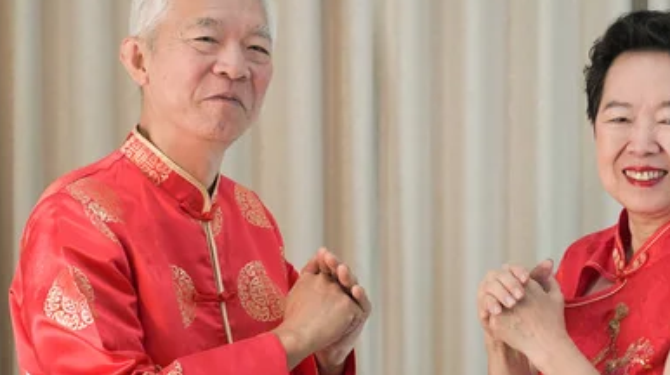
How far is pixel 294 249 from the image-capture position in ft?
9.50

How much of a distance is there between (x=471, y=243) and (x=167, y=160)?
147cm

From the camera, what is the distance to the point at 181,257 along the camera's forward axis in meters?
1.60

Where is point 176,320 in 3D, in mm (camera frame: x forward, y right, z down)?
(1541, -247, 207)

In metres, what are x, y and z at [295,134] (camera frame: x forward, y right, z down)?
(2.89, -0.11, -0.16)

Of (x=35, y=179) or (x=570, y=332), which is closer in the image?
(x=570, y=332)

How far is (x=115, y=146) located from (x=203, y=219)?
4.18 feet

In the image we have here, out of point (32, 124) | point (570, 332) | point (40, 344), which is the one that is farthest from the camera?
point (32, 124)

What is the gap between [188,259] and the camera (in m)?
1.61

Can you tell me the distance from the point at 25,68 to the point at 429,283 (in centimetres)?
131

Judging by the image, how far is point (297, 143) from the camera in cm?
289

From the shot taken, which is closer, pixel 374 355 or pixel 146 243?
pixel 146 243

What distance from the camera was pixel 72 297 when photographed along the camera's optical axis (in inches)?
55.3

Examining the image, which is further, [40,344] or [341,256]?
[341,256]

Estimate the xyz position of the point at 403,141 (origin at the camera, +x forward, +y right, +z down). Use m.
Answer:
(2.92, 0.21, -0.14)

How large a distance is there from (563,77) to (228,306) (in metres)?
1.63

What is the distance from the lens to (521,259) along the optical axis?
2953 millimetres

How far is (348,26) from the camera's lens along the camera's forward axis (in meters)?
2.92

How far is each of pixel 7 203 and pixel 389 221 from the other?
1.11m

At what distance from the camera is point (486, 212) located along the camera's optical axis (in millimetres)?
2937

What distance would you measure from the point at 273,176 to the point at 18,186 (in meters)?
0.71

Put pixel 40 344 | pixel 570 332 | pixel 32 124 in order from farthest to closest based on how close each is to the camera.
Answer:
1. pixel 32 124
2. pixel 570 332
3. pixel 40 344

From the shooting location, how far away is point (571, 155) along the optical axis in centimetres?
293
